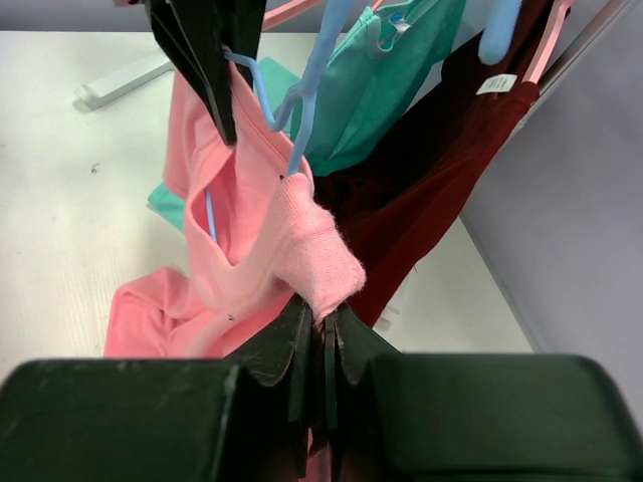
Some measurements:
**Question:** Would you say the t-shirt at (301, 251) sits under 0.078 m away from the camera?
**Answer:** nope

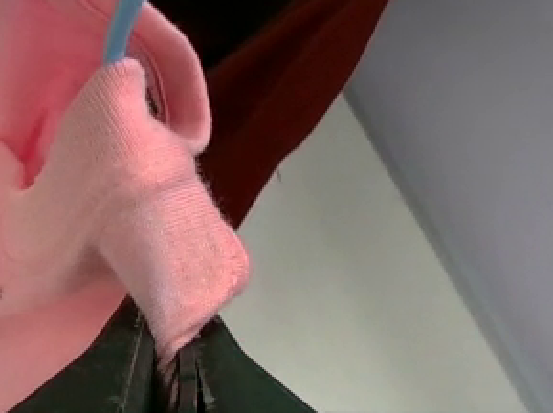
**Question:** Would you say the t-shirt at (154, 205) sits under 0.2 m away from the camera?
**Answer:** yep

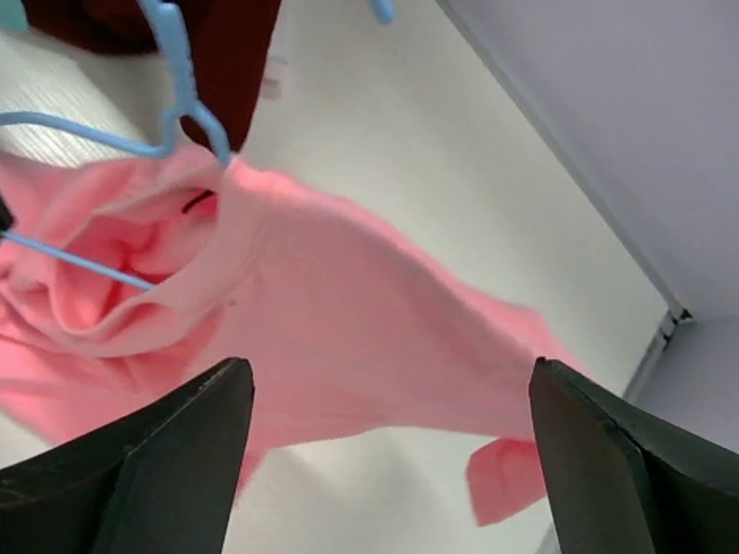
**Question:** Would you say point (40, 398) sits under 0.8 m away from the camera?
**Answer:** yep

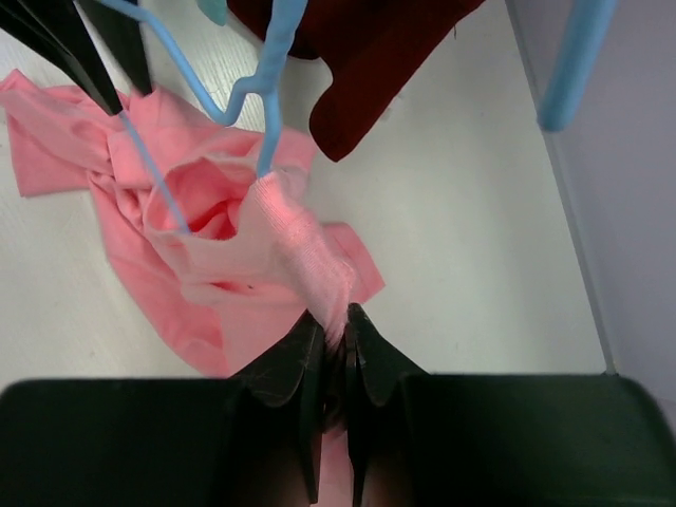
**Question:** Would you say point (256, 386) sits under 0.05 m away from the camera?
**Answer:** nope

